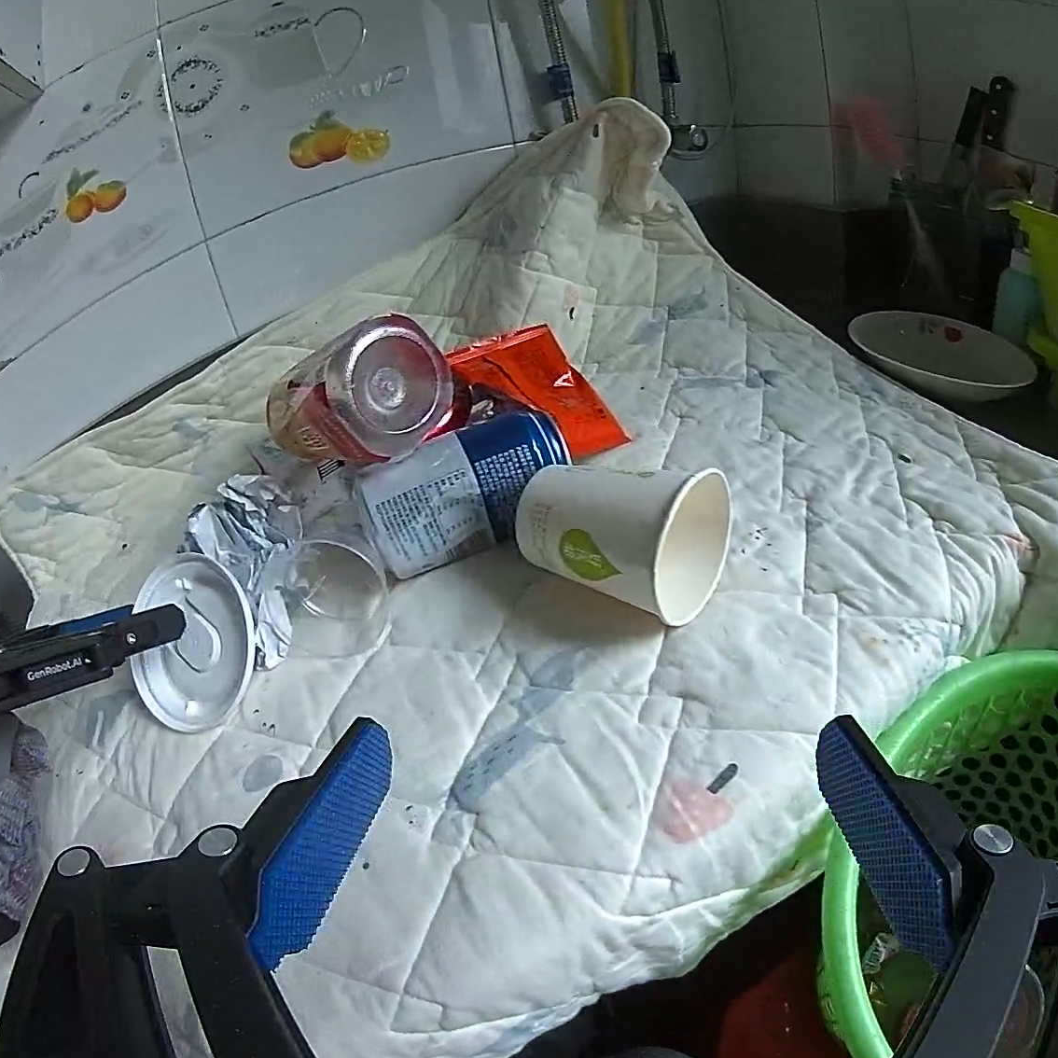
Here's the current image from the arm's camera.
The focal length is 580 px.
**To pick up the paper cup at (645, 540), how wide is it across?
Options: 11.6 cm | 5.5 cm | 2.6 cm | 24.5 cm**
5.5 cm

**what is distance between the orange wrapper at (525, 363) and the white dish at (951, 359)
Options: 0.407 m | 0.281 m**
0.407 m

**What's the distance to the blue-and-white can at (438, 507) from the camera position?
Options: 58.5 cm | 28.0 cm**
28.0 cm

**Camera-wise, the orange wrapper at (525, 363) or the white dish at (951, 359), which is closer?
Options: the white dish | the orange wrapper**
the orange wrapper

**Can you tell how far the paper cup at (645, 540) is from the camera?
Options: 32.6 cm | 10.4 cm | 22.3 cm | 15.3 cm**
22.3 cm

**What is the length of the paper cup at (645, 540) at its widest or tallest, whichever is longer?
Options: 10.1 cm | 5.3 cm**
10.1 cm

